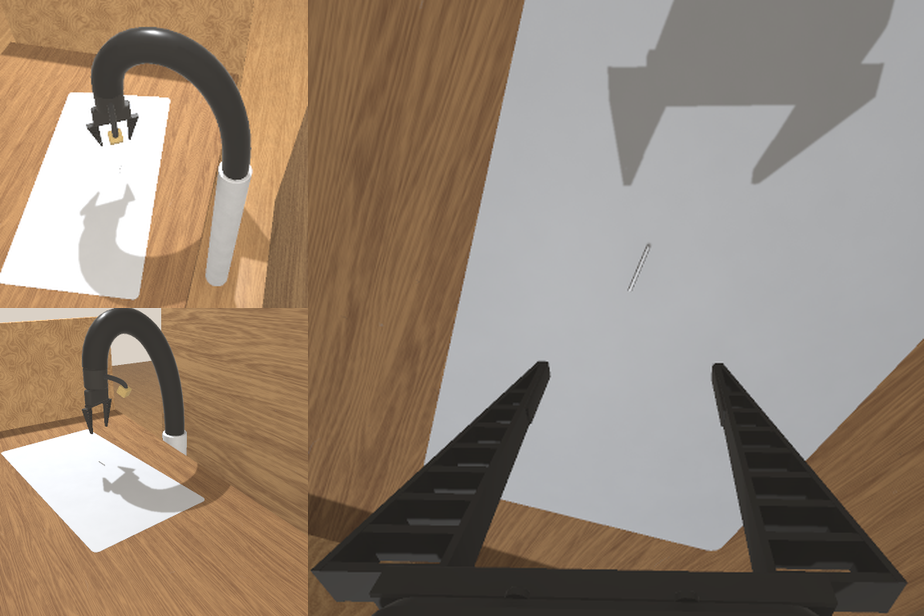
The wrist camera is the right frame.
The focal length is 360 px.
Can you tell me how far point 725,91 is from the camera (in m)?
0.20

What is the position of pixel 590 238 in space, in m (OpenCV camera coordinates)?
(-0.015, -0.047, 0.247)

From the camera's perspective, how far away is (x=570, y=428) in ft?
1.09

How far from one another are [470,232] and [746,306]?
19.9 cm

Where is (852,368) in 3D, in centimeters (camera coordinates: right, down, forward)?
(19.6, 5.0, 28.1)

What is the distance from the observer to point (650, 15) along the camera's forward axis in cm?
18.9

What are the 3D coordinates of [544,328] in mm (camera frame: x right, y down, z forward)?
(-53, 16, 284)

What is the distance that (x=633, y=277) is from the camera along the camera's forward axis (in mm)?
256

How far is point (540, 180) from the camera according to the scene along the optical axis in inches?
9.16

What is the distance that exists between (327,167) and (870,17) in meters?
0.32

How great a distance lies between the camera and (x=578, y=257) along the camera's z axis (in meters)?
0.26

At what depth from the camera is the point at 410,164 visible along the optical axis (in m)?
0.24

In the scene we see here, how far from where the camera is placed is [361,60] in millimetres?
212

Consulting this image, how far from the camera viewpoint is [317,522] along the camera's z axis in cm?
42.5

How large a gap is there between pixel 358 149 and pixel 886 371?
40.8cm
